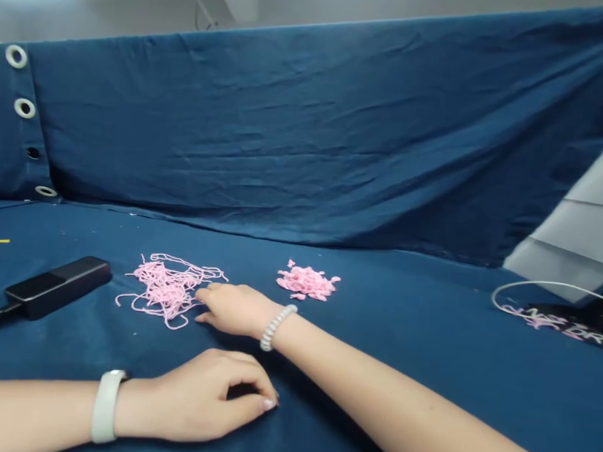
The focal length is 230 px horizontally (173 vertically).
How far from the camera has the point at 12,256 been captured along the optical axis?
1.029 feet

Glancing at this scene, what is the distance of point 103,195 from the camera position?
2.147ft

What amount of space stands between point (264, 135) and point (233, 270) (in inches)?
18.09

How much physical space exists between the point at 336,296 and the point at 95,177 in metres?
0.857

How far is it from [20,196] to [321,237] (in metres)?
1.113

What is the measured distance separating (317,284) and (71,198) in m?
0.948

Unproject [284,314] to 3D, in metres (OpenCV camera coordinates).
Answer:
(-0.019, 0.127, 0.261)

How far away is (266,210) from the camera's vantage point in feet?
2.334

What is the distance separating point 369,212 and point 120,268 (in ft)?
2.073

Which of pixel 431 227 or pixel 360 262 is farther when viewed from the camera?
pixel 431 227

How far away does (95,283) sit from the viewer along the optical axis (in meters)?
0.301

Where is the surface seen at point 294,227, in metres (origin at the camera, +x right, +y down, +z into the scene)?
(-0.022, 0.004, 0.711)

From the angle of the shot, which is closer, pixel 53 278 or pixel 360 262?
pixel 53 278

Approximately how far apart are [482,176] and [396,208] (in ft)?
0.631

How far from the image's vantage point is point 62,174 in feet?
1.961

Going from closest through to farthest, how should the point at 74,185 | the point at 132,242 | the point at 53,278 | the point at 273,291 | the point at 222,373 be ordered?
the point at 222,373, the point at 53,278, the point at 273,291, the point at 132,242, the point at 74,185

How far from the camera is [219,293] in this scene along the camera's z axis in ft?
0.973

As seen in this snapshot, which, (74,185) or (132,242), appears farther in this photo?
(74,185)

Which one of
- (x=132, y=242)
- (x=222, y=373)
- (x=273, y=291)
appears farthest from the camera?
(x=132, y=242)

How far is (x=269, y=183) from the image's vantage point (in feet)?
2.189

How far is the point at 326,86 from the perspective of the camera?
55.5 cm

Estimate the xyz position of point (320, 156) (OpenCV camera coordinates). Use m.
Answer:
(0.046, -0.241, 0.640)

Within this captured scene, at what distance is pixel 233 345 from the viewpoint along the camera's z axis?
29.2 centimetres
